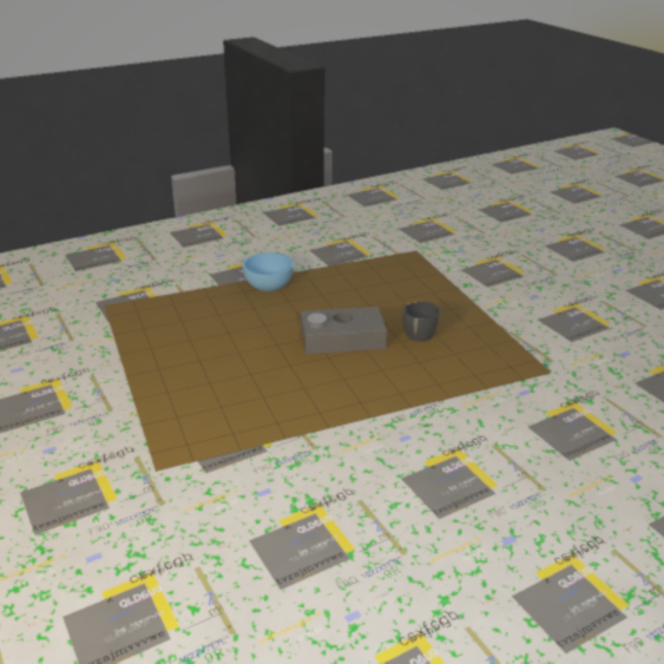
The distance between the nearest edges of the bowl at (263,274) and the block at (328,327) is 10.7cm.
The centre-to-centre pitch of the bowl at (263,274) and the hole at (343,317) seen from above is 19.3cm.
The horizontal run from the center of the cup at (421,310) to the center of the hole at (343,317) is 11.1cm.
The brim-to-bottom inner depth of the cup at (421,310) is 3.6cm.
